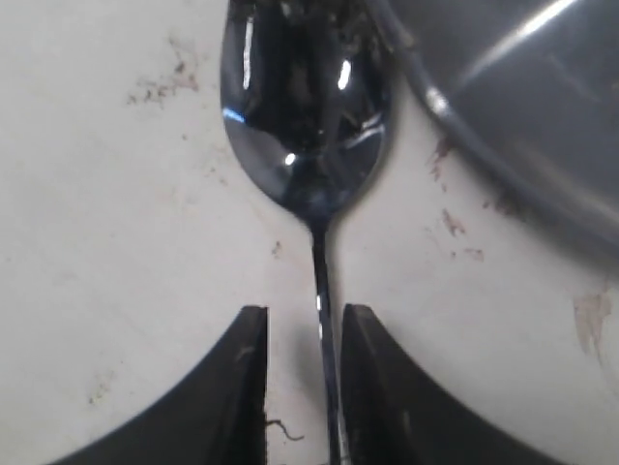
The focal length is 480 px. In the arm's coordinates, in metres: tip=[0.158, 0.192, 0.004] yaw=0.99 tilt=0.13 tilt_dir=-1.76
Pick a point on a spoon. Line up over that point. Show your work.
Spoon: at (306, 97)
Going straight down, the gripper lands at: (311, 306)
Error right in the image ≈ -0.003 m
Error up in the image ≈ 0.058 m
Image right, in the arm's axes = (cos(yaw), sin(yaw)) = (cos(0.99), sin(0.99)) = (0.549, 0.836)
Image up, in the arm's axes = (-sin(yaw), cos(yaw)) = (-0.836, 0.549)
Move = error right × image right + error up × image up = -0.003 × (0.549, 0.836) + 0.058 × (-0.836, 0.549) = (-0.050, 0.029) m
Target = tip + move = (0.158, 0.192) + (-0.050, 0.029) = (0.108, 0.221) m
Distance to move = √((-0.050)² + 0.029²) = 0.058 m
Lined up to begin with (within 0.02 m)? 0.058 ≥ 0.02, so no
